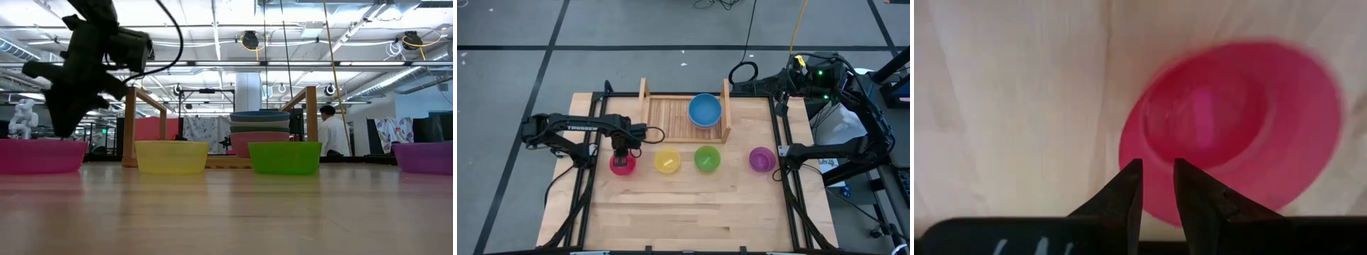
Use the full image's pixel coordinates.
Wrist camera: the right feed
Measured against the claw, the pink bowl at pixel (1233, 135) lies right.
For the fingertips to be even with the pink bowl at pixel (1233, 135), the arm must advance 0.062 m.
